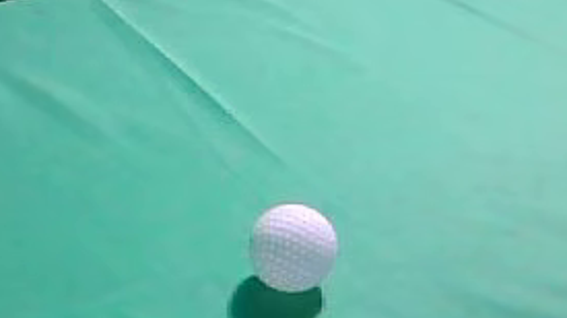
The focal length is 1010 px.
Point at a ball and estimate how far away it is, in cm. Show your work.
Location: (293, 240)
Edge pixels: (250, 248), (337, 248)
Apparent span = 337 − 250 = 87 px
Physical span ≈ 3.9 cm
Depth = focal length × physical span / apparent span = 1010 × 3.9 / 87 = 45.3 cm
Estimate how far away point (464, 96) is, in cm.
62.4
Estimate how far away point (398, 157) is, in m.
0.567
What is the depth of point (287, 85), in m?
0.643
